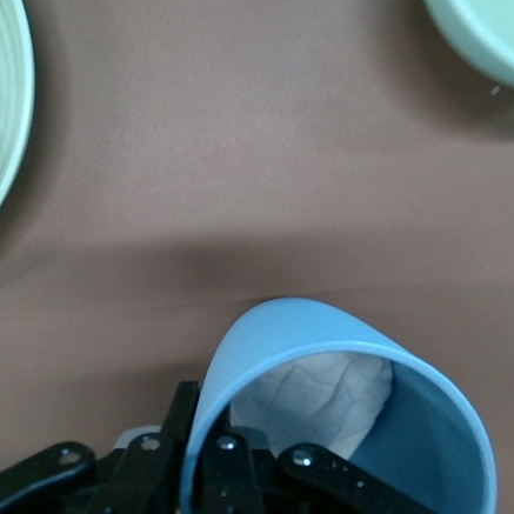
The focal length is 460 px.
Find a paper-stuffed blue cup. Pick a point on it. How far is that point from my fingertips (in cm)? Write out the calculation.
Where the fingertips would meet: pixel (201, 409), depth ~ 16.4 cm
Paper-stuffed blue cup: pixel (426, 446), depth ~ 15.0 cm
Ahead = object depth - fingertip depth = 15.0 - 16.4 = -1.4 cm
Right of the fingertips ~ 7.6 cm
Down from the fingertips ~ 0.8 cm
Straight-line distance = sqrt(ahead**2 + right**2 + down**2) = sqrt((-1.4)**2 + 7.6**2 + 0.8**2) = 7.8 cm
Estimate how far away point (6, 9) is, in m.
0.19
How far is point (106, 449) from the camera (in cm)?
21.9
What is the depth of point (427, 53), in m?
0.20
